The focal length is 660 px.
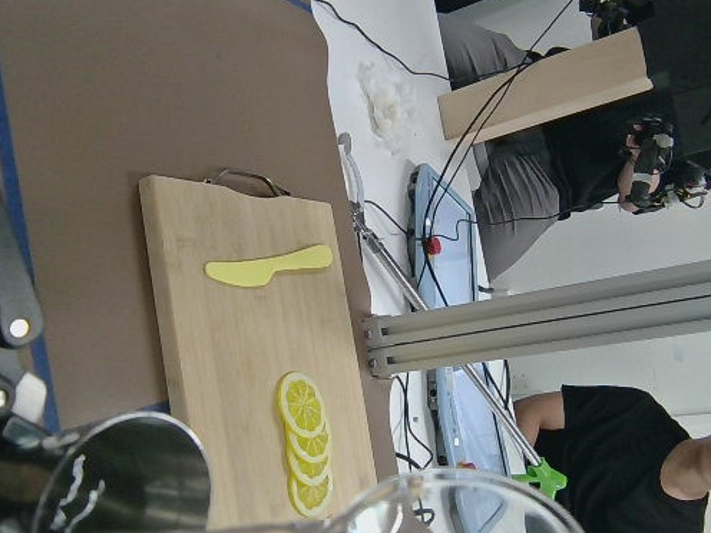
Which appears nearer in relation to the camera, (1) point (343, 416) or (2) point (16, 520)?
(2) point (16, 520)

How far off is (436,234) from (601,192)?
69.8 centimetres

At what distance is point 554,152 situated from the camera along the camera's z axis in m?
1.621

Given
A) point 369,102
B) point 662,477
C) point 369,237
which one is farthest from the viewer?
point 662,477

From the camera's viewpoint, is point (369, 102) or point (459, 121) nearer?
point (369, 102)

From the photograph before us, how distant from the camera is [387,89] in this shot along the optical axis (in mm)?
1104

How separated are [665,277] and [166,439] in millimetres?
511

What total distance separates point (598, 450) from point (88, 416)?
1.425 meters

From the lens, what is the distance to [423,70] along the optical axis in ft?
4.337

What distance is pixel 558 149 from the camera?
161.4 centimetres

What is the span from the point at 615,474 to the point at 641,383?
941mm

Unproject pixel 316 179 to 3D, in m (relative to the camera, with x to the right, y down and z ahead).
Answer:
(-0.042, -0.093, 0.721)

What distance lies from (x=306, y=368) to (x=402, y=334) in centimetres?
13.5

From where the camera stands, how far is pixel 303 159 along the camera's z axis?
0.708 meters

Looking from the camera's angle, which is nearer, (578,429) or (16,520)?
(16,520)

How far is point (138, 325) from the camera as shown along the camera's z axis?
48.6 cm

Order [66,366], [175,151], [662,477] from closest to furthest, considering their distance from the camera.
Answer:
[66,366] < [175,151] < [662,477]

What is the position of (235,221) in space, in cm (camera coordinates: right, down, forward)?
(-10.1, -3.8, 57.0)

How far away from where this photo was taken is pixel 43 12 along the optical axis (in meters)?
0.475

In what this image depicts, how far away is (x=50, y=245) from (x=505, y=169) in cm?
128.4

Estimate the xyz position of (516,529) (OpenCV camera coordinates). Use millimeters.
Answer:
(33, 54, 133)

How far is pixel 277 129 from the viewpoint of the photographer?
679 millimetres

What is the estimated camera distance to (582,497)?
1.575m
